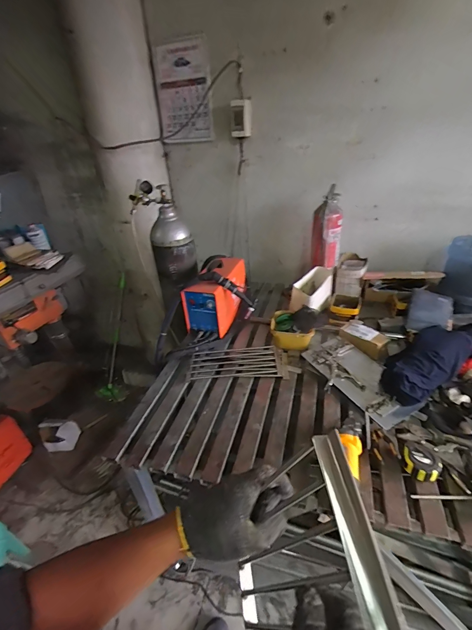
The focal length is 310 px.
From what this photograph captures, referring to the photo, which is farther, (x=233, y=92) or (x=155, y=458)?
(x=233, y=92)

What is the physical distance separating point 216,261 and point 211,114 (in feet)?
2.187

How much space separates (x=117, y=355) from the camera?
92.97 inches

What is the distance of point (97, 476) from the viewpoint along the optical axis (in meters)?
1.778

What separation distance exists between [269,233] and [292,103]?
1.922ft

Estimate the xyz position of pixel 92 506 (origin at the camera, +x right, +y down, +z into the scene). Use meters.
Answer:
(-0.748, 1.000, 1.631)

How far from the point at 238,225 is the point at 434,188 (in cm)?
92.4

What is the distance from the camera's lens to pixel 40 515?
161.6 cm

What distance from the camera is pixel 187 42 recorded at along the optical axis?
1238 millimetres

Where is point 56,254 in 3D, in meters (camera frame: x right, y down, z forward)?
(-0.879, -0.296, 1.530)

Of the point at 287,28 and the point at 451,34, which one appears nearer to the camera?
the point at 451,34

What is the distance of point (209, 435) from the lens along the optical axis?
3.111 feet

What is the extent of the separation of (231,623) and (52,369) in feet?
4.532

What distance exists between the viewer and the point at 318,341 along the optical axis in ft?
4.319

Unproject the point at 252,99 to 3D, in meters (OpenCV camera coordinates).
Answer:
(0.072, -0.923, 1.334)

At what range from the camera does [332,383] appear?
1061mm

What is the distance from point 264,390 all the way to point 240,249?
36.19 inches

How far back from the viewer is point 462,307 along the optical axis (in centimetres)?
133.1

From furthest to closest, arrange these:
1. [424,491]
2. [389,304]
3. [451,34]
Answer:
[389,304] → [451,34] → [424,491]

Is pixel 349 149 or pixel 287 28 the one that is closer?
pixel 287 28

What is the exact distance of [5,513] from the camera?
1.593 metres

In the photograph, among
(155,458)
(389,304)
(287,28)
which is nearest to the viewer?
(155,458)

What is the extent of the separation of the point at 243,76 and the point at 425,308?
1214mm
